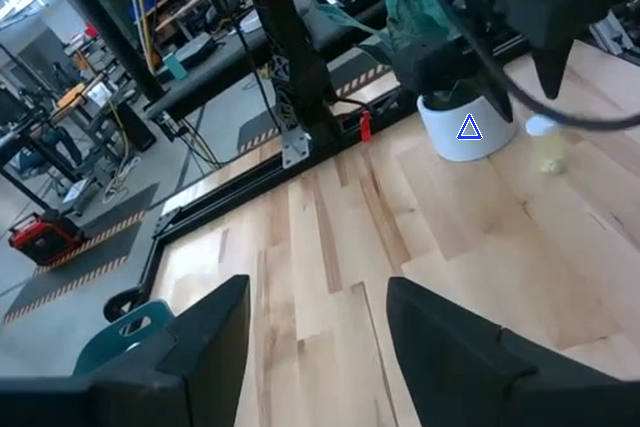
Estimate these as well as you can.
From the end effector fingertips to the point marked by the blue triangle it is 42.0 cm.
